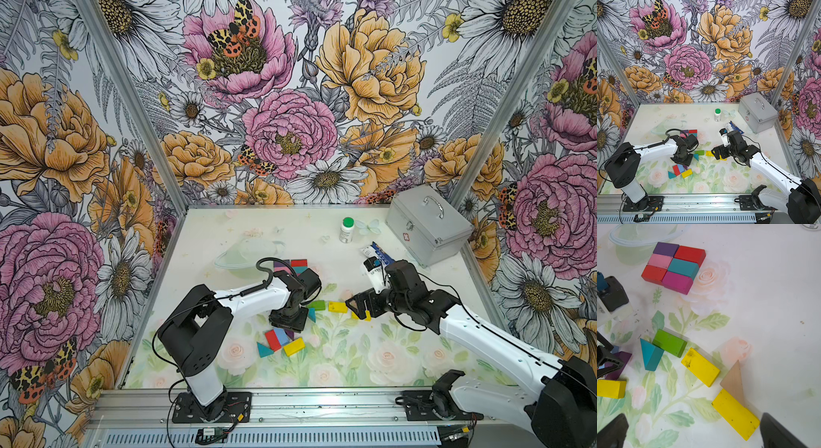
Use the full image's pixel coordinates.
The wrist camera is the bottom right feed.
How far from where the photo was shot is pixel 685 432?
8.01 inches

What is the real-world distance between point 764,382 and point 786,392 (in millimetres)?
28

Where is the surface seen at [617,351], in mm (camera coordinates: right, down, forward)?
(-195, 31, 265)

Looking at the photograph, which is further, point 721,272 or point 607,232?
point 607,232

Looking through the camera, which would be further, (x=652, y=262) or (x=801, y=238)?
(x=652, y=262)

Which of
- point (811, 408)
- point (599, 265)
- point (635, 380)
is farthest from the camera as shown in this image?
point (599, 265)

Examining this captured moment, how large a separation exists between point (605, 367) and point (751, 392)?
247 millimetres

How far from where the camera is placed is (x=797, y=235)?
0.831 ft

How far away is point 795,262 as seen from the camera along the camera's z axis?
0.792ft

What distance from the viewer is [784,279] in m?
0.24

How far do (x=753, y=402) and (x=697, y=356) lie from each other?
10.1 cm

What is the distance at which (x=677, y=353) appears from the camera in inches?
8.89

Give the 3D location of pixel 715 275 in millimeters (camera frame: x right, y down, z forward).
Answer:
(10, -108, 268)

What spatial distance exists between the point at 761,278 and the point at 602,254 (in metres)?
0.44

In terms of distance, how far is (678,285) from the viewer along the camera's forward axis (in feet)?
0.87

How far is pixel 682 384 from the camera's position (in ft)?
0.73

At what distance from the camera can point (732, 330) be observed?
232mm

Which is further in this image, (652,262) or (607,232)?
(607,232)

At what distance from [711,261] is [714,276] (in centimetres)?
3.6

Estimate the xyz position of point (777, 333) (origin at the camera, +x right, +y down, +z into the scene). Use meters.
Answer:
(0.100, -0.003, 0.217)

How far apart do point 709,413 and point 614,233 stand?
51.6cm

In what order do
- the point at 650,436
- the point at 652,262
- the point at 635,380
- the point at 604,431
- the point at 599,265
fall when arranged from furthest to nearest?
the point at 599,265 > the point at 652,262 > the point at 635,380 > the point at 650,436 > the point at 604,431

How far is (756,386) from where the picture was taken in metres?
0.20
